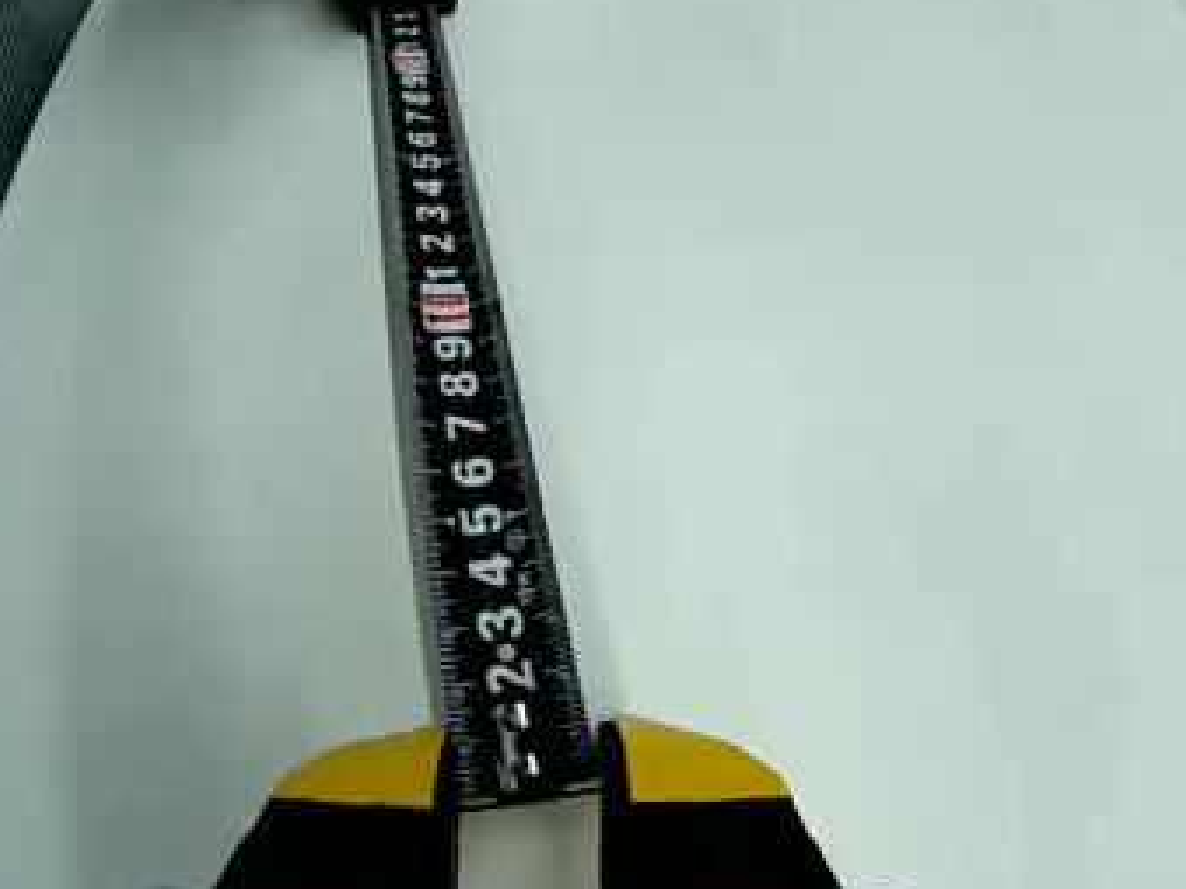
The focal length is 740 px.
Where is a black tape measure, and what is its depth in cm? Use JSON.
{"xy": [519, 729], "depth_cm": 11.2}
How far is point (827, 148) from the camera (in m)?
0.189
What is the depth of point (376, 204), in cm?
19.0
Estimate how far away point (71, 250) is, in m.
0.195
